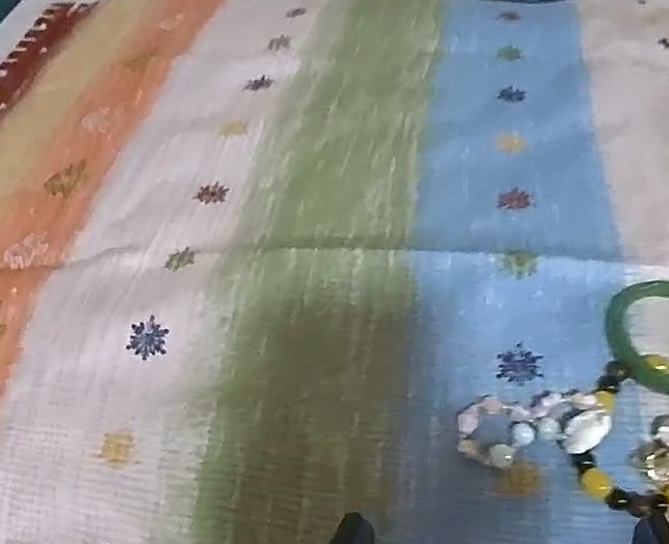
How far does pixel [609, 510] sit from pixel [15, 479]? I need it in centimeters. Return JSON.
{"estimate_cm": 28.8}
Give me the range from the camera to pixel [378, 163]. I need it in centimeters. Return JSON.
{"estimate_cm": 37.3}
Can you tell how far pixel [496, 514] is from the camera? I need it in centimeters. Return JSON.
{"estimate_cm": 22.6}
